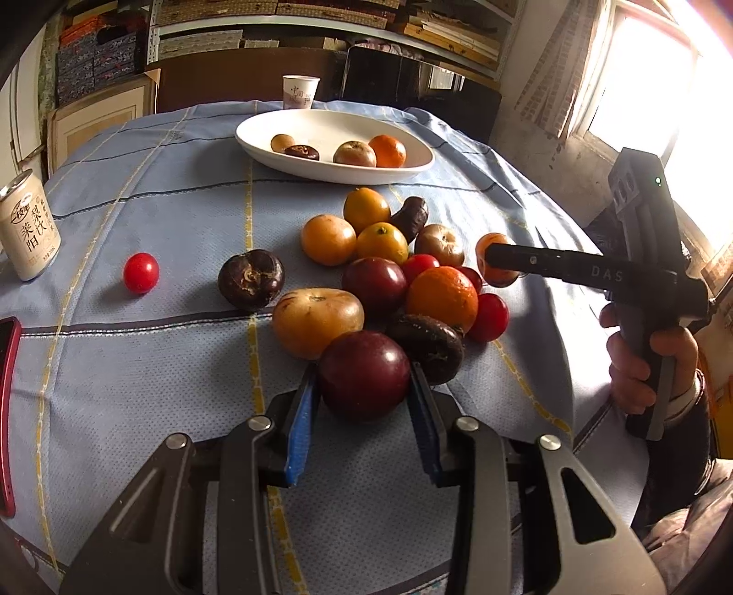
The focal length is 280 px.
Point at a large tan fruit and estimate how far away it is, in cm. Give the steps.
Pixel: (317, 321)
Edge pixels: (279, 341), (350, 293)
Size in the image = √((350 - 279)² + (341 - 293)²) = 86 px
True size ≈ 4.3 cm
Depth = focal length × true size / size in the image = 280 × 4.3 / 86 = 14.0 cm
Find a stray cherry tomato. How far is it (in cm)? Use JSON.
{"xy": [141, 273], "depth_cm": 13.9}
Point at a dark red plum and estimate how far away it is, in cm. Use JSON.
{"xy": [364, 373], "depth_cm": 10.4}
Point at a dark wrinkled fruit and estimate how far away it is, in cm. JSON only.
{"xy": [426, 346], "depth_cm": 13.0}
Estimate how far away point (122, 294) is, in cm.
14.3
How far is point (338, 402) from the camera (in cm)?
10.6
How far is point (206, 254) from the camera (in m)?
0.18
